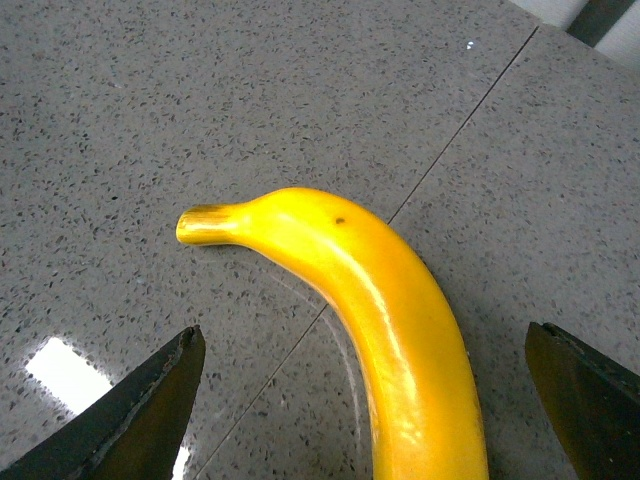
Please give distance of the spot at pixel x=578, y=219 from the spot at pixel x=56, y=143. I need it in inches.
10 inches
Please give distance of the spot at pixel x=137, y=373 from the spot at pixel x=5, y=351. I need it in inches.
5 inches
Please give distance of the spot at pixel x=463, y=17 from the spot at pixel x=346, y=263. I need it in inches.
7 inches
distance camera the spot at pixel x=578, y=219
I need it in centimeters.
19 centimeters
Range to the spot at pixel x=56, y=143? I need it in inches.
8 inches
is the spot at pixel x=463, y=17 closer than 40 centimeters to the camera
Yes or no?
Yes
